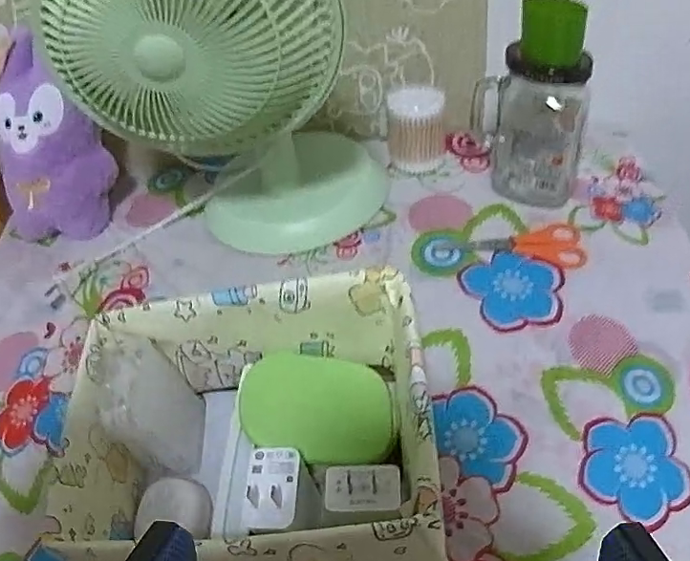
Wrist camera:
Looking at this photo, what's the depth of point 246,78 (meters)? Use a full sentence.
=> The distance from the camera to point 246,78 is 0.351 metres.
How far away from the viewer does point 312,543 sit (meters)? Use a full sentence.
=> Looking through the camera, point 312,543 is about 0.232 metres away.
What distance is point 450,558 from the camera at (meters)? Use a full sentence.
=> Along the camera's viewing axis, point 450,558 is 0.310 metres out.
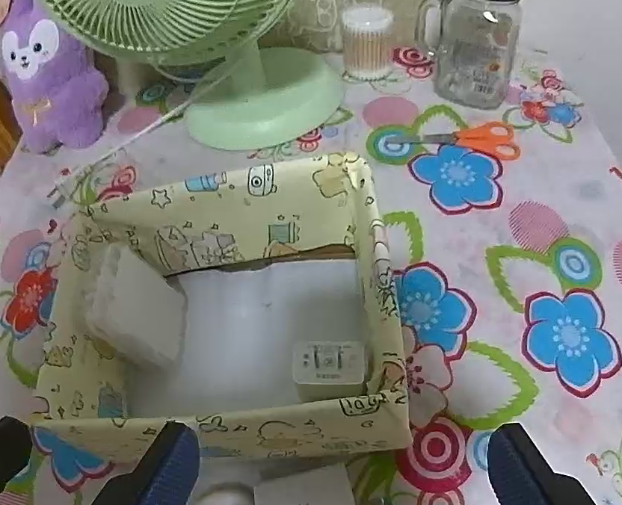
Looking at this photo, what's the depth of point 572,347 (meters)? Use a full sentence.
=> The distance from the camera to point 572,347 is 0.287 metres.
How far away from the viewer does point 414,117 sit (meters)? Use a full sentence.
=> Looking through the camera, point 414,117 is about 0.446 metres away.
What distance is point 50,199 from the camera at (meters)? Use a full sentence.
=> Along the camera's viewing axis, point 50,199 is 0.456 metres out.
